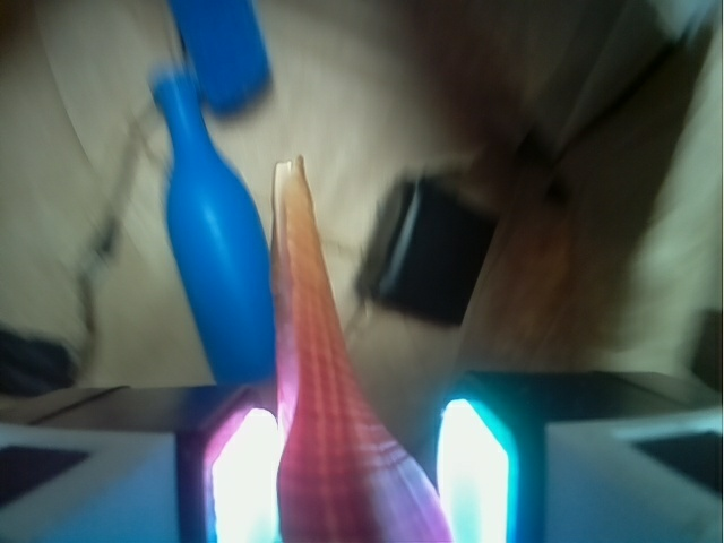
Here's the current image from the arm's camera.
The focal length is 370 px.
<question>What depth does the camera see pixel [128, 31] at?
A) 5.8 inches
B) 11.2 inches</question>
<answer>A) 5.8 inches</answer>
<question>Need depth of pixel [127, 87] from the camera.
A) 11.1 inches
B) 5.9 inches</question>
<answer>B) 5.9 inches</answer>
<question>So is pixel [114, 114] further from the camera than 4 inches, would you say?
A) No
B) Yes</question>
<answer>B) Yes</answer>
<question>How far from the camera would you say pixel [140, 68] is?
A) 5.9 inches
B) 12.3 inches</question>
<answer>A) 5.9 inches</answer>
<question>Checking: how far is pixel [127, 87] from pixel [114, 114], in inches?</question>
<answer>0.5 inches.</answer>
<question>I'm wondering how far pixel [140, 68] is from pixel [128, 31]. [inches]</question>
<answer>0.7 inches.</answer>
